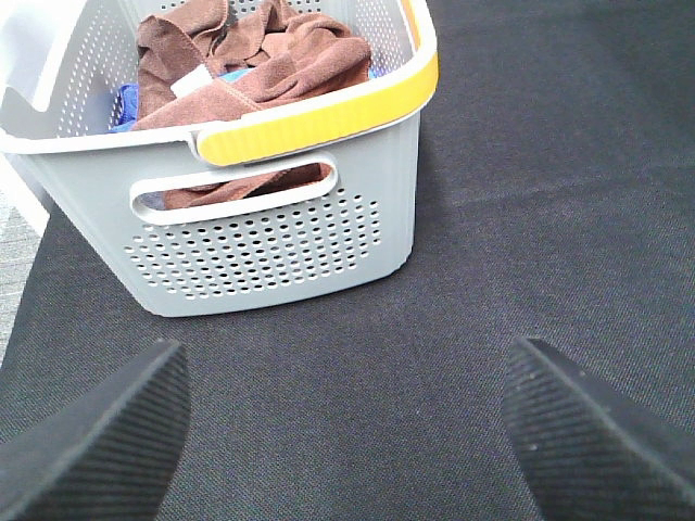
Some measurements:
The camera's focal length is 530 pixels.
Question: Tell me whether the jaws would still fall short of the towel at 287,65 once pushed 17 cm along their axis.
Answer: yes

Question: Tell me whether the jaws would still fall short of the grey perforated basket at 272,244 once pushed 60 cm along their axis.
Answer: no

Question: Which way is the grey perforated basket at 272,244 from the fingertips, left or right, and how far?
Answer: Approximately 4.7 cm to the left.

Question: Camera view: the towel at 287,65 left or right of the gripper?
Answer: Left, I think.

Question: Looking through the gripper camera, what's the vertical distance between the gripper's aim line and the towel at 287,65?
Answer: About 4.7 cm up.

